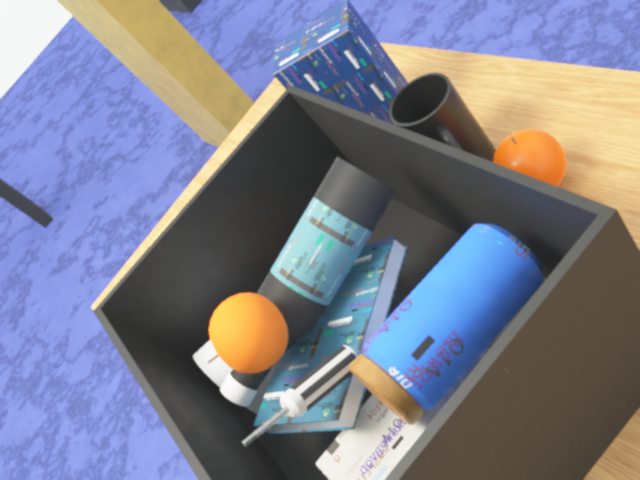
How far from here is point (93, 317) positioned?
244.0 centimetres

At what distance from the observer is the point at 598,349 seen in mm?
469

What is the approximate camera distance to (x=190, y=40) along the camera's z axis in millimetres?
2097

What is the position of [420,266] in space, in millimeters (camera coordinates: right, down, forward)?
(101, 27, 725)

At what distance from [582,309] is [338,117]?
12.39 inches

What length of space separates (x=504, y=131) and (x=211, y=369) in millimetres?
390

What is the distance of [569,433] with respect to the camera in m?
0.487

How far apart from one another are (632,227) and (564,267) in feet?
0.740

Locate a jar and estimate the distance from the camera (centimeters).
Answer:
(448, 321), 50.9 centimeters

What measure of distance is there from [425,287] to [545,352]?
114 millimetres

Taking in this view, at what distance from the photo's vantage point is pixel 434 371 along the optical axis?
0.505 metres

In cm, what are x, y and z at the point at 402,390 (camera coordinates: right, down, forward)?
(5.7, 10.4, 50.2)

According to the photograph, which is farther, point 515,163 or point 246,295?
point 515,163

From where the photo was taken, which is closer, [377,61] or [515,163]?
[515,163]

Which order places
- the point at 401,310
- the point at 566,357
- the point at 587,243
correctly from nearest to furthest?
the point at 587,243 → the point at 566,357 → the point at 401,310

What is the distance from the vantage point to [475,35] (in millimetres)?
2079

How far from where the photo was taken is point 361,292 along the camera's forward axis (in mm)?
623

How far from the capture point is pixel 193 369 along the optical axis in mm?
790
